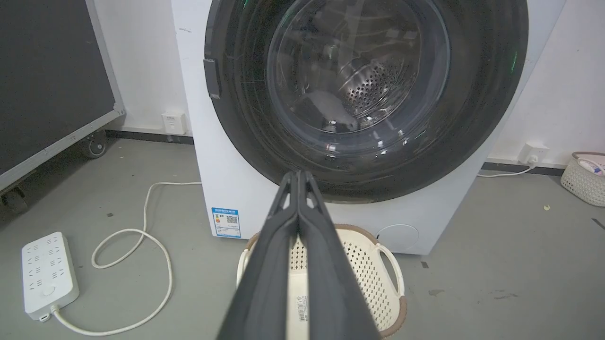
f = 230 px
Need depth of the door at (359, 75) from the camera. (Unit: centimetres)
Approximately 43.1 cm.
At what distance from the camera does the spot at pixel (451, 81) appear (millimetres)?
Approximately 369 mm.
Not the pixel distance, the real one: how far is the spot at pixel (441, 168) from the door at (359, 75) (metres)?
Approximately 0.232 m.
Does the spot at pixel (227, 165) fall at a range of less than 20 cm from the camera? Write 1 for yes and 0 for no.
0
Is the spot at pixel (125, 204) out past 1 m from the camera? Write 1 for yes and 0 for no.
0
